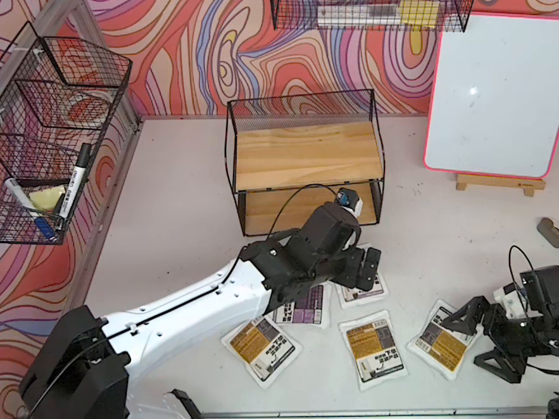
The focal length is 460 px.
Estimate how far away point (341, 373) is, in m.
0.826
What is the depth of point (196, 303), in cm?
50.0
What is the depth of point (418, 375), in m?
0.827
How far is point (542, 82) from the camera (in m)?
0.956
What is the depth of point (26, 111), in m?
0.792
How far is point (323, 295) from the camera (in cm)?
90.3
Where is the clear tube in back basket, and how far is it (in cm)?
(337, 14), 83.1 cm
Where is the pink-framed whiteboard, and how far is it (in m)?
(503, 86), 0.958 m
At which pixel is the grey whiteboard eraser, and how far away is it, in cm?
(546, 226), 100.1 cm
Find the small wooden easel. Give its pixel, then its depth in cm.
(528, 185), 103.0 cm
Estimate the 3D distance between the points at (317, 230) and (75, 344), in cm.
29.7
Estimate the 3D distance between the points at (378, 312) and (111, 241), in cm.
59.1
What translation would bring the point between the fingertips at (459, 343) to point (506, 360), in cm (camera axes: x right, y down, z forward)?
5.1, -0.6, -8.5
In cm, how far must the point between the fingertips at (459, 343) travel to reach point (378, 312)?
15.8
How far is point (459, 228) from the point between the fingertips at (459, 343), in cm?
26.6
